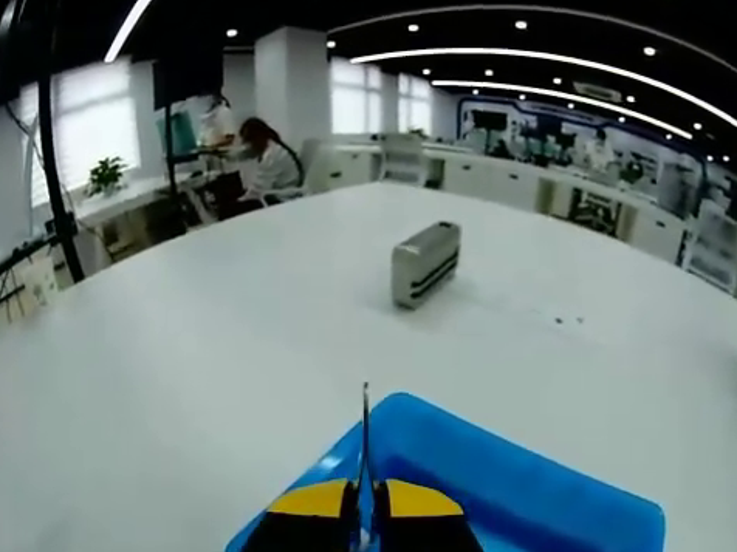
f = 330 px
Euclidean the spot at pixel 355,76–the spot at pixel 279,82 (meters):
2.1
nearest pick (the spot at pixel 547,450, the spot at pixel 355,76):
spot at pixel 547,450
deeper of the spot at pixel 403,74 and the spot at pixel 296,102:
spot at pixel 403,74
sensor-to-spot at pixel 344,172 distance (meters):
3.3
